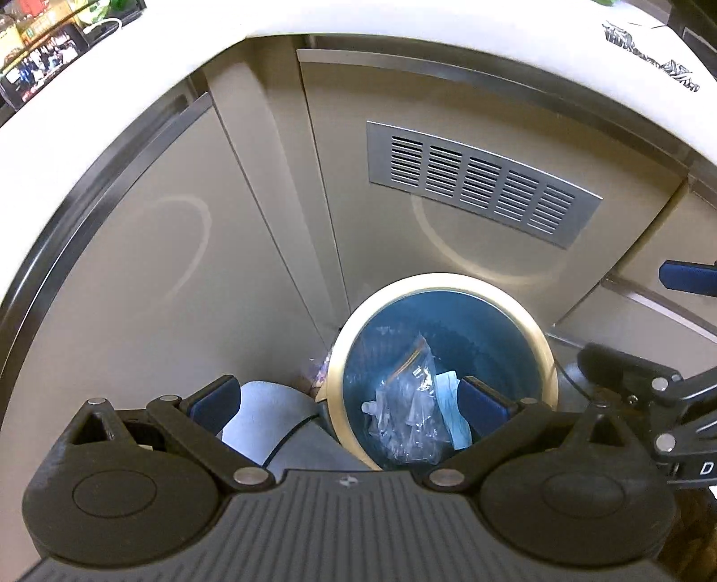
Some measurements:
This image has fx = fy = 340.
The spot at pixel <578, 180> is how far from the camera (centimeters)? 22.6
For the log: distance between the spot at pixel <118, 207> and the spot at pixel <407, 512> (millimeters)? 246
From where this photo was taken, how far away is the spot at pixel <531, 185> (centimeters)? 25.9
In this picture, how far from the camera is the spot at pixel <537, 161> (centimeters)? 23.4
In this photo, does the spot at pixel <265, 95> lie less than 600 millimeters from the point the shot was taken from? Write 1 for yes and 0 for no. 1
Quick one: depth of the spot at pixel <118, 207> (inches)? 7.4
